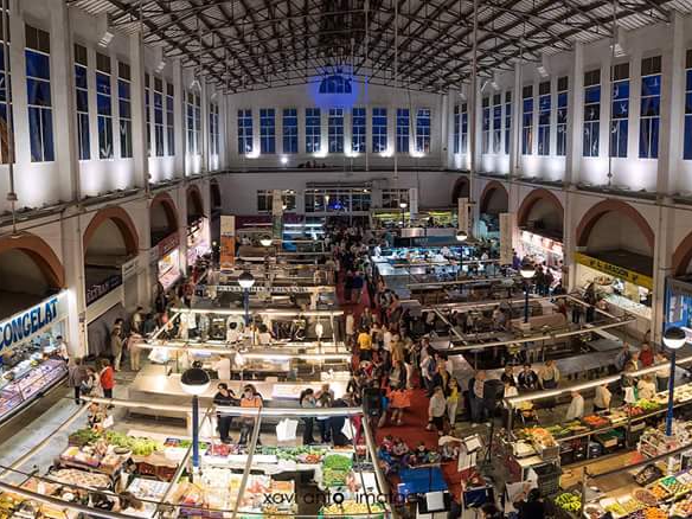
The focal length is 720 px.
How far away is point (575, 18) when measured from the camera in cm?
2101

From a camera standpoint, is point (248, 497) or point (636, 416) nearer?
point (248, 497)

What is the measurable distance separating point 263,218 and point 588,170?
1958cm

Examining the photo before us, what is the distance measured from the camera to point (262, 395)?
12542 mm

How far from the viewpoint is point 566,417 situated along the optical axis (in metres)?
12.0

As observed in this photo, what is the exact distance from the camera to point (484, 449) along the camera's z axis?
35.6ft

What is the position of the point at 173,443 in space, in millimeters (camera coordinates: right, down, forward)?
(-2433, 2601, 10172)

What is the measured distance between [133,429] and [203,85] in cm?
2200

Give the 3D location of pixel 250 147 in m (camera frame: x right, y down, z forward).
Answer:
(-5.29, -6.21, 39.98)

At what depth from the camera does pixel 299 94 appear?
130 feet

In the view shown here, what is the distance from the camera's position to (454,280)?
67.6ft

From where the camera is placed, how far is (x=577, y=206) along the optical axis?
885 inches

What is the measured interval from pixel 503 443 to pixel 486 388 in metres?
2.83

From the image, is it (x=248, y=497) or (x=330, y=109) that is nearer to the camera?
(x=248, y=497)

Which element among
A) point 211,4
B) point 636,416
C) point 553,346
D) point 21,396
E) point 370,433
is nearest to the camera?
point 370,433

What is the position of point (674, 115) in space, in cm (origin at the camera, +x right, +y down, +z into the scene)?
(789, -346, 1734)

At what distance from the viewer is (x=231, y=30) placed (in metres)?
26.6

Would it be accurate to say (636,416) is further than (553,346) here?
No

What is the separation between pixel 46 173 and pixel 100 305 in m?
3.60

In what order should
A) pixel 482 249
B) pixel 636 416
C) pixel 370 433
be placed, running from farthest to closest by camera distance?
pixel 482 249 > pixel 636 416 > pixel 370 433

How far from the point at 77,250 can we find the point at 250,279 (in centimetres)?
429

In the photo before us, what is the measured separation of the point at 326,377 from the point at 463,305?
442 centimetres

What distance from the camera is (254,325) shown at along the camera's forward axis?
15267 mm
